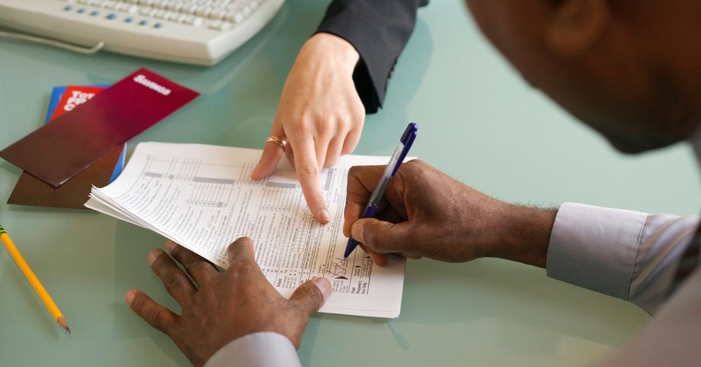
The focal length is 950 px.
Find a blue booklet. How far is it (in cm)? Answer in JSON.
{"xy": [53, 107], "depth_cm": 97.5}
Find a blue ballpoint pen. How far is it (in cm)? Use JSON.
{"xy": [385, 178], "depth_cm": 79.8}
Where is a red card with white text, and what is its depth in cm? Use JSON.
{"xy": [74, 98], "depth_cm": 98.7}
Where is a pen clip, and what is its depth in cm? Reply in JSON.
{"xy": [406, 144], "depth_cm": 77.1}
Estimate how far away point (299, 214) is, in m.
0.843
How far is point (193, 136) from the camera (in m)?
0.939
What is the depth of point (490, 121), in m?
0.947
